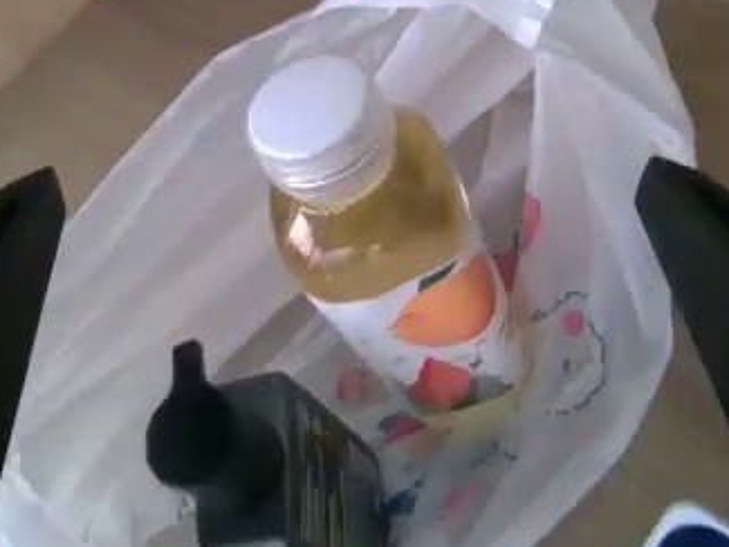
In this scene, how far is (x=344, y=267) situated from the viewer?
0.251 m

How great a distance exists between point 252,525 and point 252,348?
12.0cm

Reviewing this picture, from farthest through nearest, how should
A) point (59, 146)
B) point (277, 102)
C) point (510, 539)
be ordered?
point (59, 146), point (510, 539), point (277, 102)

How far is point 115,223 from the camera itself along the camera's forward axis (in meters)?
0.330

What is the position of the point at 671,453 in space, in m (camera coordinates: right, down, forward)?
(0.114, 0.067, 0.292)

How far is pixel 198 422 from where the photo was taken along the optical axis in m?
0.237

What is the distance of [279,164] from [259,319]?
0.151 metres

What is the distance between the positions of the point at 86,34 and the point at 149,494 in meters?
0.386

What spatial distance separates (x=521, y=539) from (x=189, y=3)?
0.437 metres

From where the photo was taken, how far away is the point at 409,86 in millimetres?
339

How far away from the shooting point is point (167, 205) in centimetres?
34.2

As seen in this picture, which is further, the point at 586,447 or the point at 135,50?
the point at 135,50

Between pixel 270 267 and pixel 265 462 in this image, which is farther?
pixel 270 267

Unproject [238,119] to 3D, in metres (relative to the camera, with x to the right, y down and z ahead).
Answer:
(-0.060, -0.074, 0.346)

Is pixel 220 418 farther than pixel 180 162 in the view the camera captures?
No

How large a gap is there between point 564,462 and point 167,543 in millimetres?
178

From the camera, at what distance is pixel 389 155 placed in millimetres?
235

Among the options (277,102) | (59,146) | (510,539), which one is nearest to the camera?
(277,102)

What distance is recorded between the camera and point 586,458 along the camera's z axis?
304 millimetres

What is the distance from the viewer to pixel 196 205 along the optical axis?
34.9 centimetres

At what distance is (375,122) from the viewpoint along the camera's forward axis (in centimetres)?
22.5

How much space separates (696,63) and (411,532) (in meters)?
0.267

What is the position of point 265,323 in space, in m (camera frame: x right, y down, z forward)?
(-0.049, 0.024, 0.360)
